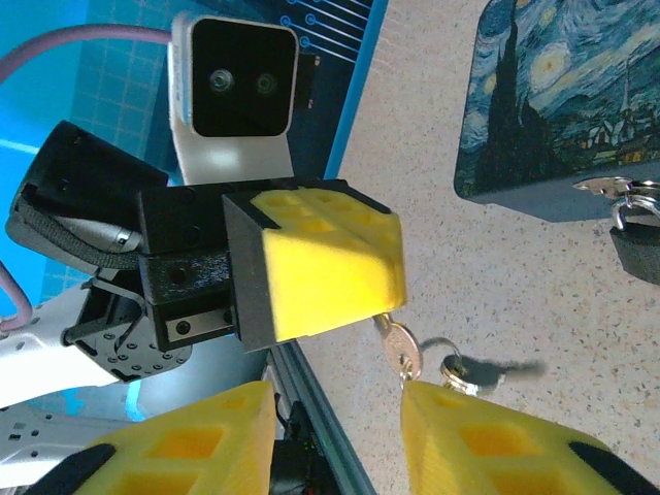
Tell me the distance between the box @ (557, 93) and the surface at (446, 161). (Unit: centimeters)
My estimate is 20.2 cm.

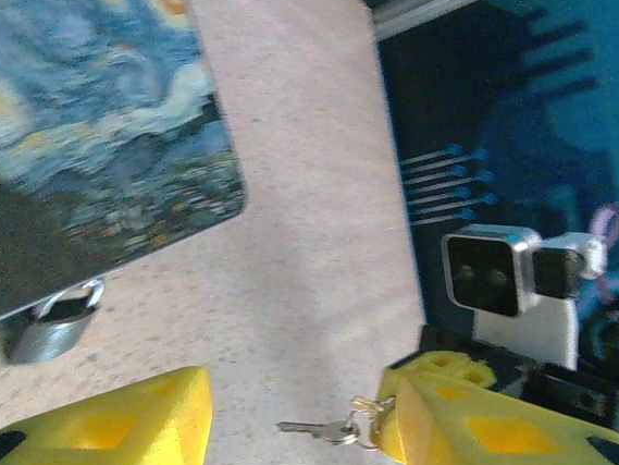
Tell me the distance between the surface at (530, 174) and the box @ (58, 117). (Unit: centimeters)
My estimate is 68.0 cm.

